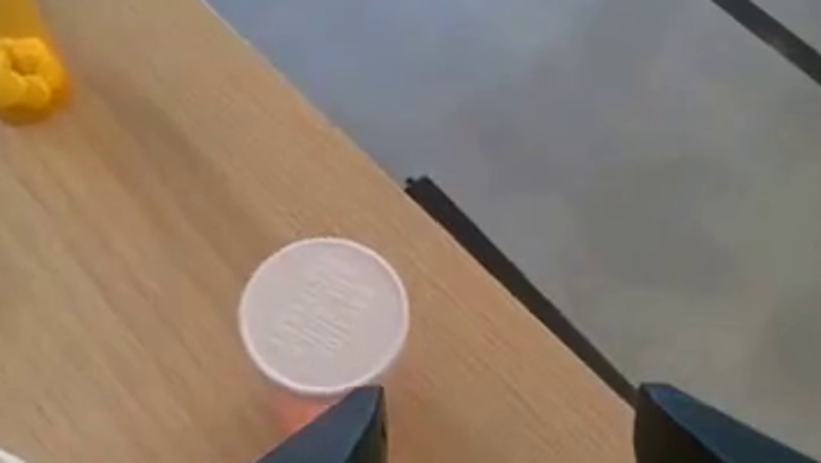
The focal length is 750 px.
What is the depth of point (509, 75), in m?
1.477
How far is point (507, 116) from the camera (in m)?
1.437
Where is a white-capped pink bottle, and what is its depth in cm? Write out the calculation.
Position in the image: (322, 315)
Opposite edges: (239, 319), (408, 319)
Size in the image = 408 - 239 = 169 px
Real size ≈ 2.6 cm
Distance from the camera = focal length · real size / size in the image = 750 · 2.6 / 169 = 11.5 cm
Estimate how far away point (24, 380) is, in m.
0.165
